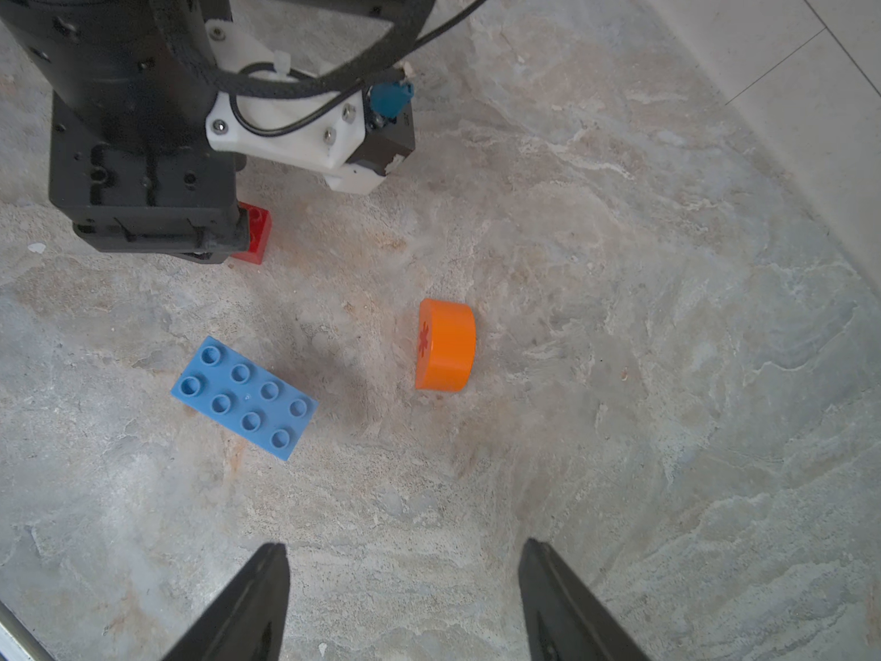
Operator: Compute the depth of the blue studded plastic brick located at [223, 385] in camera coordinates. Report lengths in cm. Reply in plain English.
Robot: 19.0 cm, roughly.
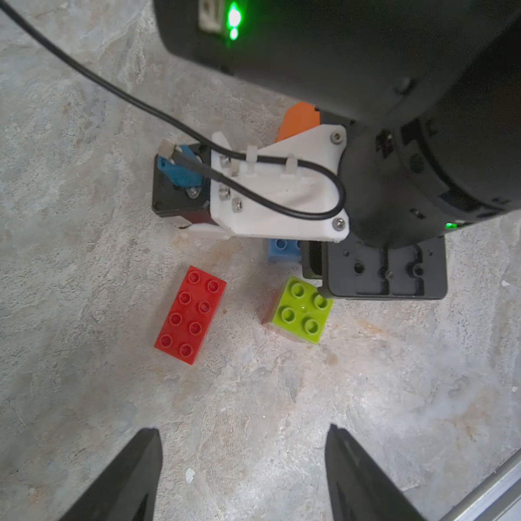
Operator: Compute the depth of the red eight-stud oblong brick located at [191, 313] in camera coordinates. Report lengths in cm. Reply in plain English.
Robot: 21.5 cm, roughly.
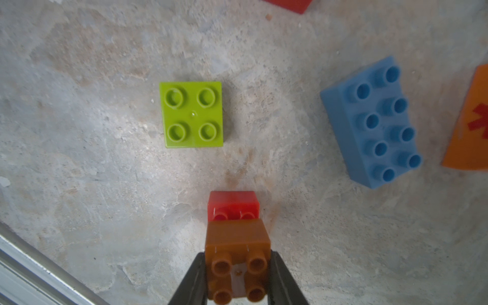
Operator: Compute the depth of the lime green square brick located at [190, 100] in camera coordinates. Report lengths in cm. Reply in plain English.
Robot: 9.1 cm, roughly.
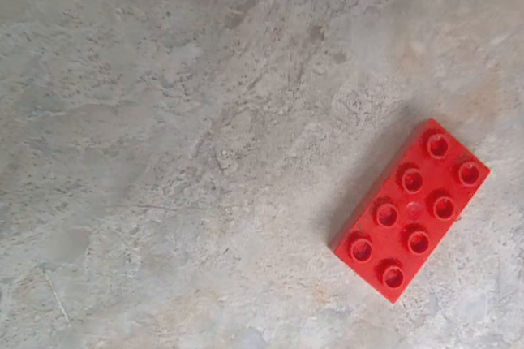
Operator: Compute the depth of the red eight-stud oblong brick located at [388, 239] in camera coordinates. Report lengths in cm. Reply in plain English.
Robot: 21.0 cm, roughly.
